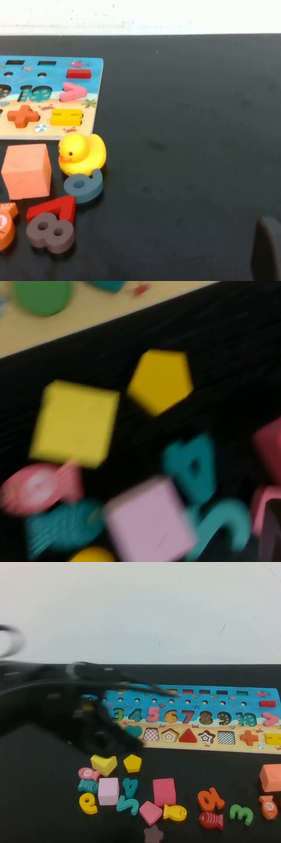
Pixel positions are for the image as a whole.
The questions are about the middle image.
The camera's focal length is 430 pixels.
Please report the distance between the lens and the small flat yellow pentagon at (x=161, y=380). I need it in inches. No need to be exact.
10 inches
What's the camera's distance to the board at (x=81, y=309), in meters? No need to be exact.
0.25 meters
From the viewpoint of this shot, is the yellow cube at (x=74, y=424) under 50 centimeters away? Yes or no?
Yes
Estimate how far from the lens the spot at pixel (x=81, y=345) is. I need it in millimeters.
254 millimeters
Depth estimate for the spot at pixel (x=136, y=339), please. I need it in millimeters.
261 millimeters
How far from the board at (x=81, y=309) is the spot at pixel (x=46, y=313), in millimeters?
21 millimeters
